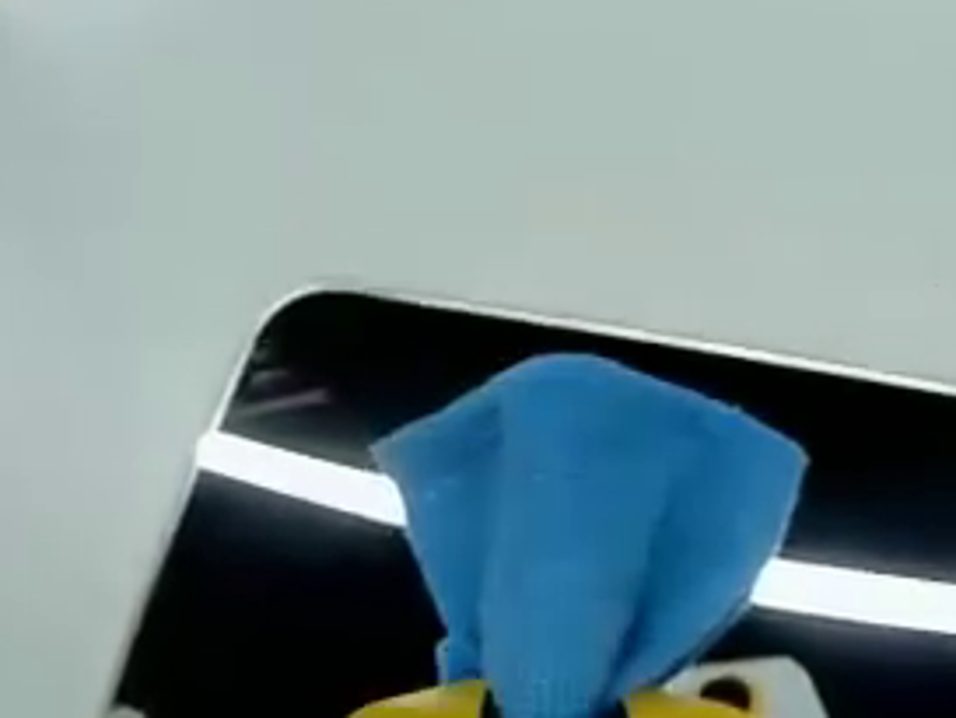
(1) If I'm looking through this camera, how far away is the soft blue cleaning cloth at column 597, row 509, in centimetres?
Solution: That's 10.8 centimetres.
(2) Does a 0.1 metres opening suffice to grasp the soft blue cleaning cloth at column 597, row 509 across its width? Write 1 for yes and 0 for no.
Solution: 1
